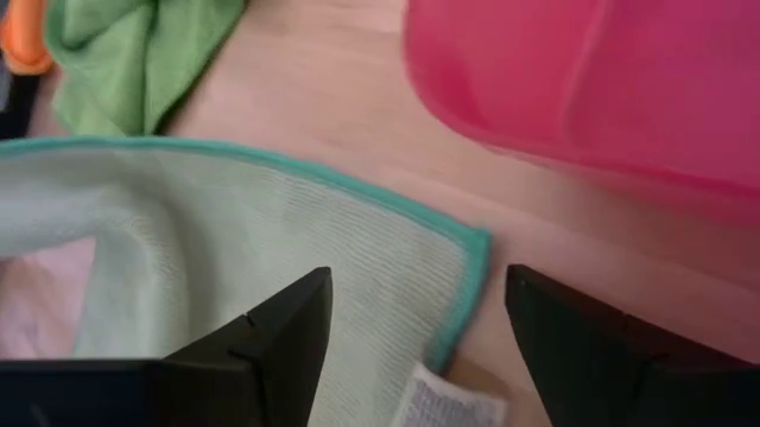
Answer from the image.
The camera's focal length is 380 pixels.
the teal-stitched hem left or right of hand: right
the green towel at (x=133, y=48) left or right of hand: left
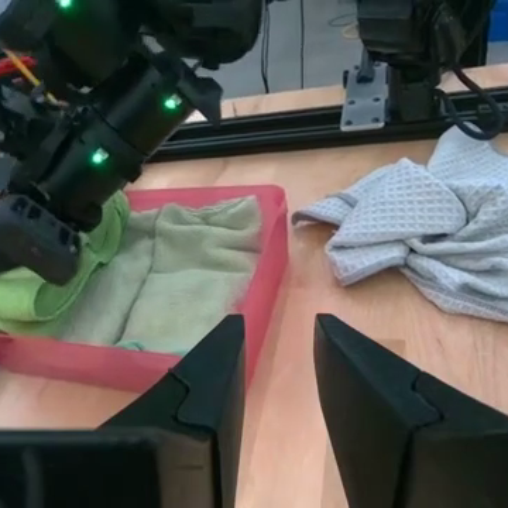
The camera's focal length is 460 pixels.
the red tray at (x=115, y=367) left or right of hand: left
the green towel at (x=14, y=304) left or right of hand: left
